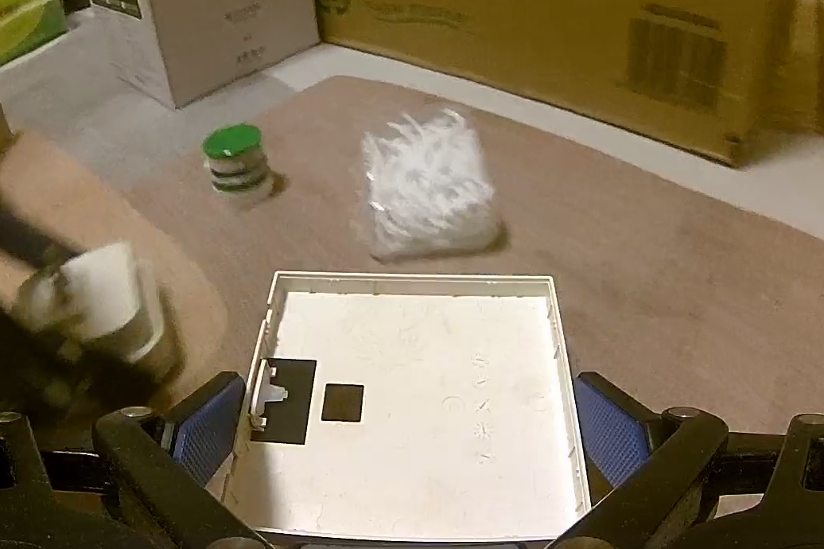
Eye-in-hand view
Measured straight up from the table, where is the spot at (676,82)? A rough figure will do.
4 centimeters
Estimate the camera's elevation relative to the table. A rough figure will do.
17 centimeters
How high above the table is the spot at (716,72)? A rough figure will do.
5 centimeters
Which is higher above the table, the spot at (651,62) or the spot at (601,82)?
the spot at (651,62)
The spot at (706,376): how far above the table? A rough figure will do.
0 centimeters
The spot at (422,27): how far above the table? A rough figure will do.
3 centimeters
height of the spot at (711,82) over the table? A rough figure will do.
4 centimeters
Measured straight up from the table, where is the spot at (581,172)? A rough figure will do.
0 centimeters
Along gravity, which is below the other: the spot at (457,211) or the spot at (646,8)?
the spot at (457,211)
